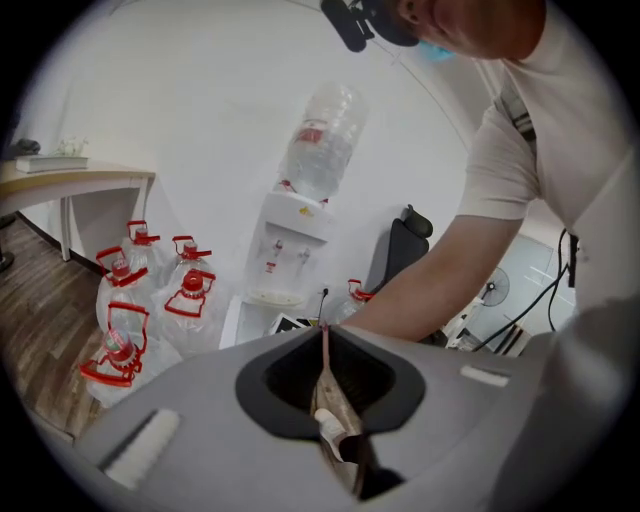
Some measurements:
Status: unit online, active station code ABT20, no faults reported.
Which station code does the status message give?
The station code is ABT20.
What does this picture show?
It shows a wide-angle view of a room with a water dispenser, a group of clear jugs with red handles, and a person leaning in from the right.
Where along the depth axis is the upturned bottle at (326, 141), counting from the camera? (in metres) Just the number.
0.482
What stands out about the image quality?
Strong fisheye distortion with dark corners
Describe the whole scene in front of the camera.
A person in a white short-sleeved top leans in from the right of a white-walled room, reaching down behind a grey surface with a black-rimmed opening. Behind it, a white water dispenser with a large clear bottle on top stands against the wall. Several clear jugs with red caps and handles sit on the wood-look floor to the left, near a table.
